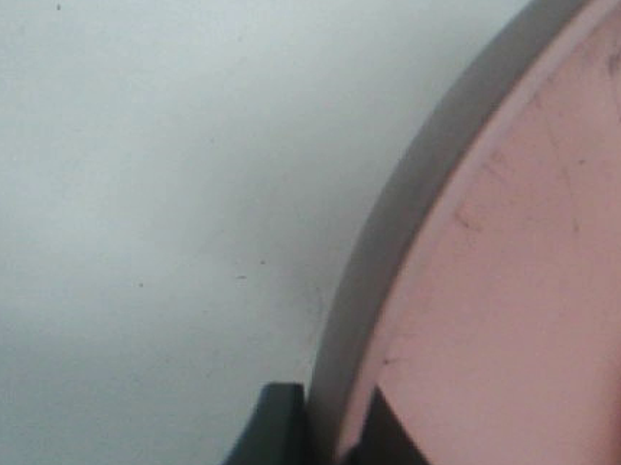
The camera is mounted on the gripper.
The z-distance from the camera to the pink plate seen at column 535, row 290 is 115 mm.
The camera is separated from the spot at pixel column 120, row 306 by 210 mm.
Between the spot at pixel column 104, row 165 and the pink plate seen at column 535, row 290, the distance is 127 mm.
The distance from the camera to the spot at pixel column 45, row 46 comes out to 185 mm.
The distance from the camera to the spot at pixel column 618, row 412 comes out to 128 mm.
